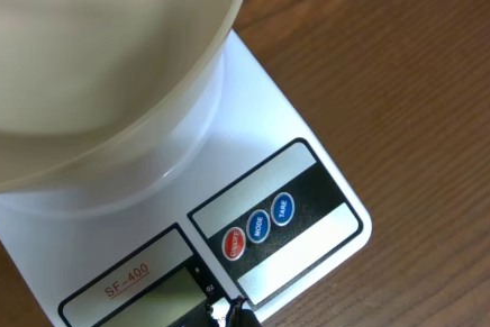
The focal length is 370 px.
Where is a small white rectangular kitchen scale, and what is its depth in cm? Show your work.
Pixel: (257, 220)
Endpoints: (44, 308), (312, 134)
Span in the image = sqrt((312 - 44)^2 + (308 - 134)^2) = 320 px
Actual span ≈ 14.9 cm
Distance from the camera = focal length * actual span / span in the image = 370 * 14.9 / 320 = 17.2 cm
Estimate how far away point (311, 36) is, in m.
0.207
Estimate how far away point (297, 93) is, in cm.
20.2
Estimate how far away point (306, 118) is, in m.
0.199
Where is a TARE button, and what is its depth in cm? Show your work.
Pixel: (282, 206)
Endpoints: (282, 192), (282, 225)
Span in the image = 225 - 192 = 33 px
Actual span ≈ 1.5 cm
Distance from the camera = focal length * actual span / span in the image = 370 * 1.5 / 33 = 16.8 cm
